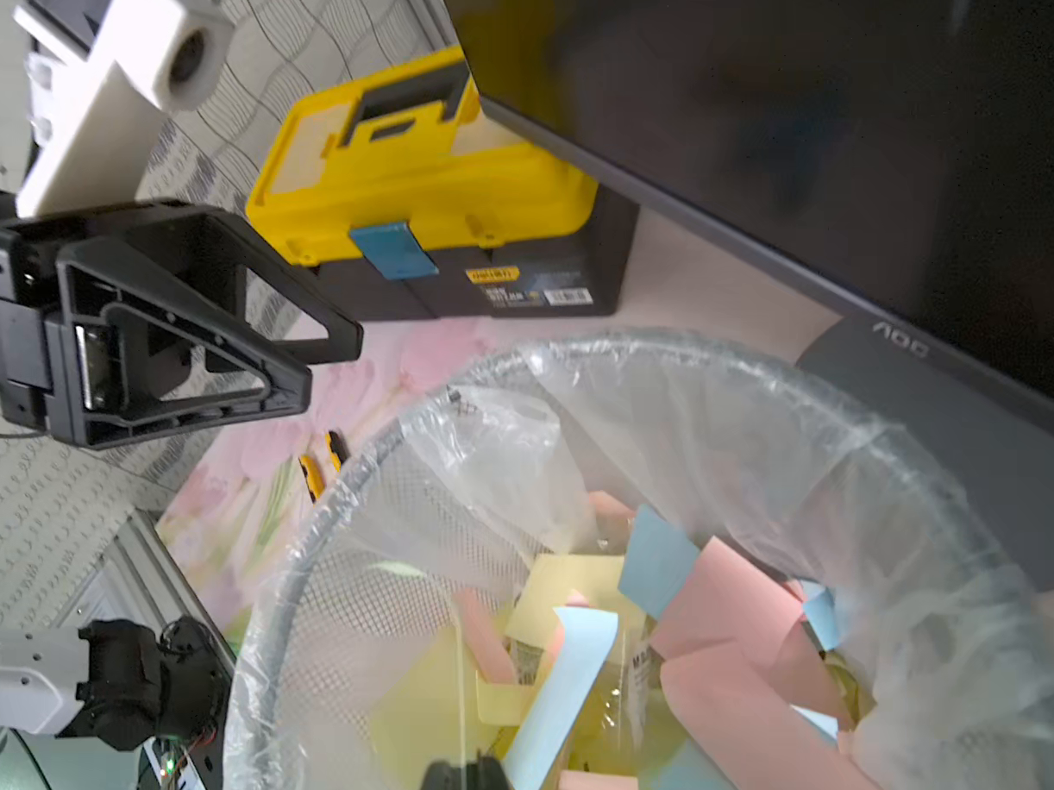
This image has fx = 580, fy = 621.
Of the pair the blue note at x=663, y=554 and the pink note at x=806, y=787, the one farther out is the blue note.
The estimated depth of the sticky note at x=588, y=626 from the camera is 25.4cm.
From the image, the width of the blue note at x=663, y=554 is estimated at 3.4cm.
